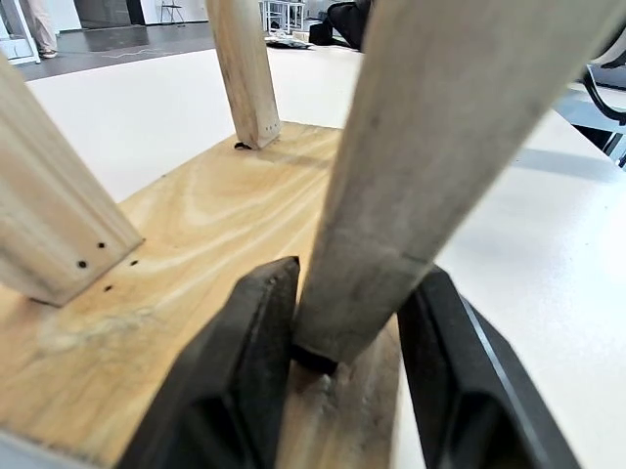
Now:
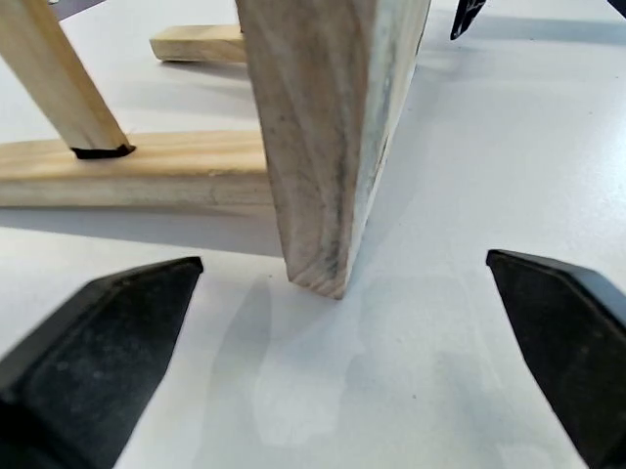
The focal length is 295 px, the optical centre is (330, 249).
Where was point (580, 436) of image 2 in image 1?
on the gripper
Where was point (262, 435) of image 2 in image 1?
out of view
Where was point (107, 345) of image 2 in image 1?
on the gripper
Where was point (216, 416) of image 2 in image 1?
out of view
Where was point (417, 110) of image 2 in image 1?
hidden
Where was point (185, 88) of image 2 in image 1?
[161, 160]
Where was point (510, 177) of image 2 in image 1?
[514, 316]
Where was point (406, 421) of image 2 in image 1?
out of view
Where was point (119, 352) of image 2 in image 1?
on the gripper
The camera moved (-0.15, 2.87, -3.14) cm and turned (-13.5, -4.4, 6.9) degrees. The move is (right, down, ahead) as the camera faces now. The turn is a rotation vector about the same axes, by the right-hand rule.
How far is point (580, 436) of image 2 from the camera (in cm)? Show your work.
Match in image 1: it moves with the camera, so can't triangulate
Depth by eye ≈ 6.1 cm
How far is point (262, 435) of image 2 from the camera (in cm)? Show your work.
Match in image 1: out of view, so can't triangulate
Depth by eye ≈ 9.8 cm
